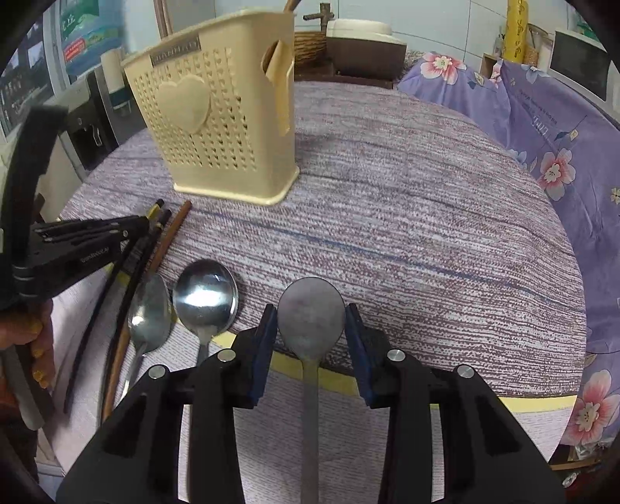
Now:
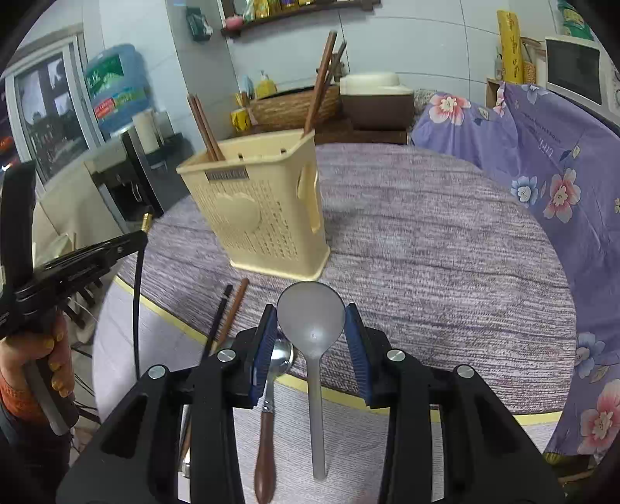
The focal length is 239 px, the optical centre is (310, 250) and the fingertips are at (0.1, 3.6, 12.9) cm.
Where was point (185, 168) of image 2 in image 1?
[130, 59]
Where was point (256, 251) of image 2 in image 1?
[202, 161]
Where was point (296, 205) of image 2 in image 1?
[259, 84]
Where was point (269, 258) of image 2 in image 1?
[218, 172]
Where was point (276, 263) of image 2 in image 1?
[227, 180]
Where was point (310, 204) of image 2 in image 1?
[279, 94]
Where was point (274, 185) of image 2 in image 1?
[232, 52]
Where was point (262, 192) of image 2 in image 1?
[216, 66]
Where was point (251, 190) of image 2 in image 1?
[202, 66]
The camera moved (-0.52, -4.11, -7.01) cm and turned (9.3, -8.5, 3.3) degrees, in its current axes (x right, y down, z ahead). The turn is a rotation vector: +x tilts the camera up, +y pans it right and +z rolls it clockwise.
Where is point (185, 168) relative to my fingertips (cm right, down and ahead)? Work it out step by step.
In image 1: (130, 59)
Lens distortion: too large to triangulate
Depth ≈ 21.3 cm
Right of the camera ≈ -13.0 cm
Down from the camera ≈ -8.4 cm
From the fingertips = (right, down, depth) - fingertips = (-13.0, -8.4, 21.3) - (0.1, 3.6, 12.9) = (-13.1, -12.0, 8.4) cm
Is that point where the fingertips would close? no
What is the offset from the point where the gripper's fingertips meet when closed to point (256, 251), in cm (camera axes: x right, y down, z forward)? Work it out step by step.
In image 1: (202, 161)
Lens distortion: too large to triangulate
Depth ≈ 27.5 cm
Right of the camera = (x - centre x) × depth / focal length = (256 - 310) × 27.5 / 239 = -6.2 cm
Down from the camera = (y - centre y) × depth / focal length = (251 - 250) × 27.5 / 239 = 0.1 cm
From the fingertips = (right, down, depth) - fingertips = (-6.2, 0.1, 27.5) - (0.1, 3.6, 12.9) = (-6.3, -3.5, 14.6) cm
Is that point where the fingertips would close? no
